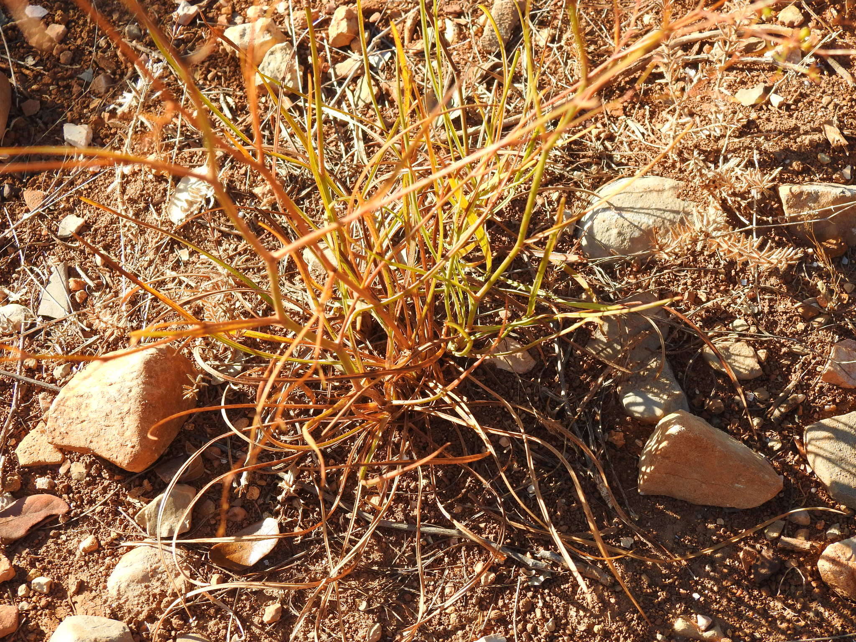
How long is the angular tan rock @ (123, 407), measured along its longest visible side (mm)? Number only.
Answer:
90
